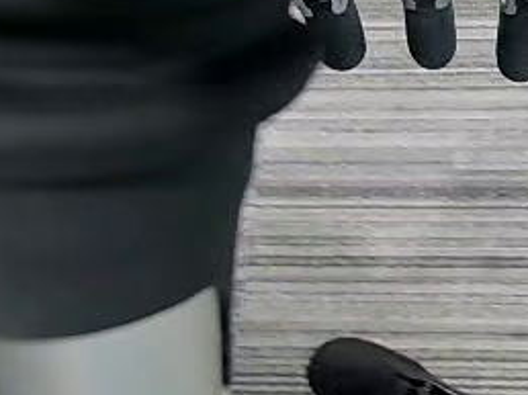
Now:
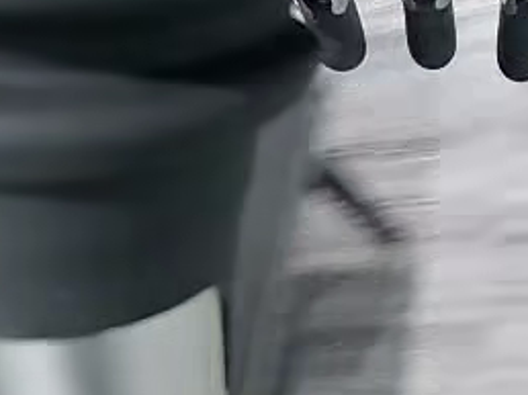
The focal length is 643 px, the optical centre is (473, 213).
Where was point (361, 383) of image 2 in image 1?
hidden
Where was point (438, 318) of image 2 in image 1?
hidden
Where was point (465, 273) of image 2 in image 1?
hidden
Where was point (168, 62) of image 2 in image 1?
on the gripper
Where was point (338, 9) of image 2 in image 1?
on the gripper
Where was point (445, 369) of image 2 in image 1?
hidden
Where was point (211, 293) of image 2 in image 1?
on the gripper
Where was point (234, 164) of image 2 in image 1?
on the gripper
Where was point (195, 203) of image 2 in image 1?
on the gripper
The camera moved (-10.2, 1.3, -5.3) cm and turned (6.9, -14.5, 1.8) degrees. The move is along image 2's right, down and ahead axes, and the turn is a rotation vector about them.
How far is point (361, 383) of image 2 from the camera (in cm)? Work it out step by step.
Match in image 1: hidden, so can't triangulate
Depth by eye ≈ 70.8 cm
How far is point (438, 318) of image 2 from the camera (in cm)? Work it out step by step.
Match in image 1: hidden, so can't triangulate
Depth by eye ≈ 71.1 cm
